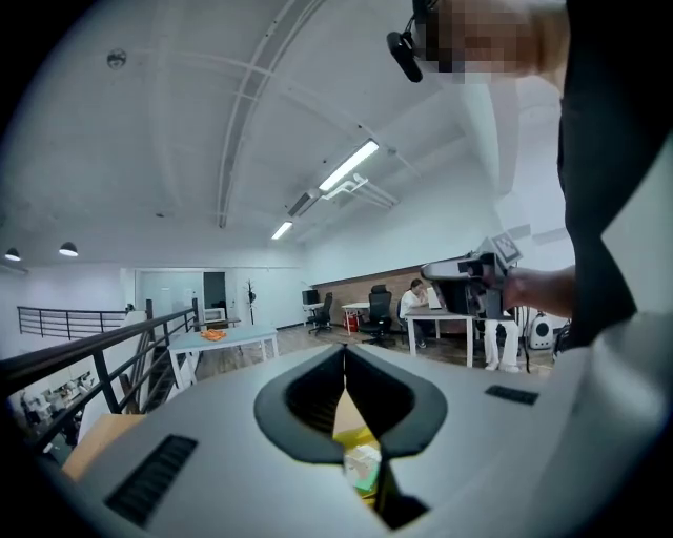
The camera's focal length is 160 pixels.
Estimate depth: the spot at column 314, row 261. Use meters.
approx. 5.41 metres

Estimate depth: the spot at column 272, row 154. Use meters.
approx. 2.21 metres

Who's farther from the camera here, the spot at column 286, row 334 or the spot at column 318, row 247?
the spot at column 318, row 247

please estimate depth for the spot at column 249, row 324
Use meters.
approx. 4.34 metres

